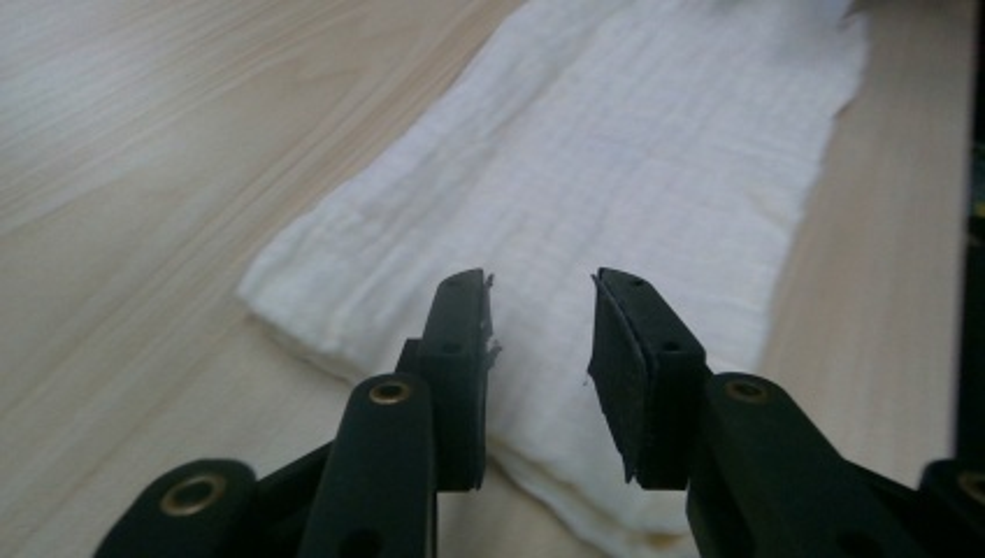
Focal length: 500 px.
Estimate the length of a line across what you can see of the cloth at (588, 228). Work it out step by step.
Actual size: about 14.2 cm
Endpoints: (383, 155), (770, 294)
Size in the image = sqrt((770 - 383)^2 + (294 - 155)^2) = 411 px
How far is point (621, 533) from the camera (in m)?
0.124
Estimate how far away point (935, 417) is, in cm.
15.5
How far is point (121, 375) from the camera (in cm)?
12.6
